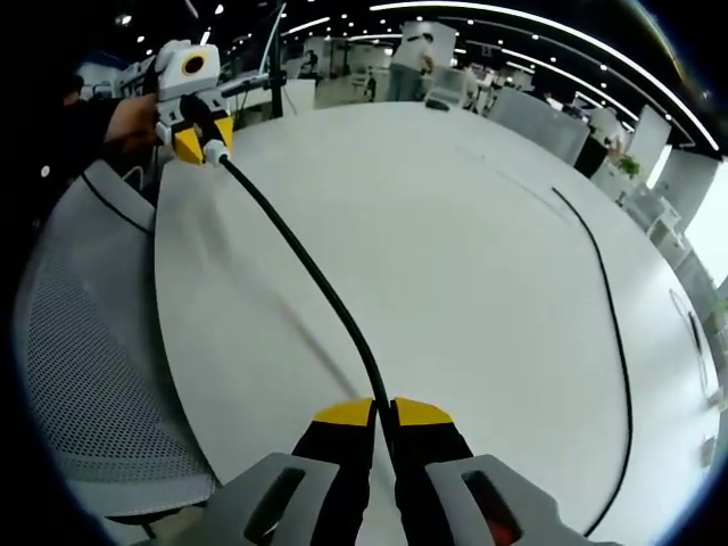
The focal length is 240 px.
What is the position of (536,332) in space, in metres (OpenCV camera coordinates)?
(0.154, 0.048, 0.185)

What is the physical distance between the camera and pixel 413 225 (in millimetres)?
260

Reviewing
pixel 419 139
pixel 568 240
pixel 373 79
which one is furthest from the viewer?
pixel 373 79

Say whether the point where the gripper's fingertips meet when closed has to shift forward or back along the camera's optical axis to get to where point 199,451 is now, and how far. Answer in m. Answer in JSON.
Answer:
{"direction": "back", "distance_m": 0.022}

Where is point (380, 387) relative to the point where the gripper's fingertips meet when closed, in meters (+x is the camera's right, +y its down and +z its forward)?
(0.000, -0.009, -0.012)

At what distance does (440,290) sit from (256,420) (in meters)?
0.180

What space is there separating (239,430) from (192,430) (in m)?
0.042

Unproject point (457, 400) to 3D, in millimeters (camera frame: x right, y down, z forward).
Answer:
(60, 84, 148)

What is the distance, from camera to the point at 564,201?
0.381 metres

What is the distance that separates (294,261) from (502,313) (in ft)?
0.650

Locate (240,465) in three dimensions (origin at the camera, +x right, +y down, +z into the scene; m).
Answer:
(-0.087, 0.121, 0.105)

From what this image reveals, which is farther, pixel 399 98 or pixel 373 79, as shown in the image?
pixel 373 79

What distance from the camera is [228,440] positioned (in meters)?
0.115

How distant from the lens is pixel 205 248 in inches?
8.59

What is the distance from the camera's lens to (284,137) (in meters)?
0.431

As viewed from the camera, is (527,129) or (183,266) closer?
(183,266)

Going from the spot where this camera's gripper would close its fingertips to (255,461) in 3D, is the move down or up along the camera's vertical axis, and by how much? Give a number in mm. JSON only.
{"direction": "down", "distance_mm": 55}

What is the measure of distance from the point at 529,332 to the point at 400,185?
24.4 cm

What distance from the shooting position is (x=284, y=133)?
1.473 feet

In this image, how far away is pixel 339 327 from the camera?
17.9 centimetres

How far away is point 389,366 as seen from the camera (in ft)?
0.532

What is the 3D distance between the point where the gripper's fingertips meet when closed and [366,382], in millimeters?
30

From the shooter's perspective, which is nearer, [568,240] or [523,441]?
[523,441]

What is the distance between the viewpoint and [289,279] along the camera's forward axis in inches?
7.95

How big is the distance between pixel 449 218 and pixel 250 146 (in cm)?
43.1

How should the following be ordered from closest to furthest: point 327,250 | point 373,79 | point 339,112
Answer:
point 327,250 → point 339,112 → point 373,79
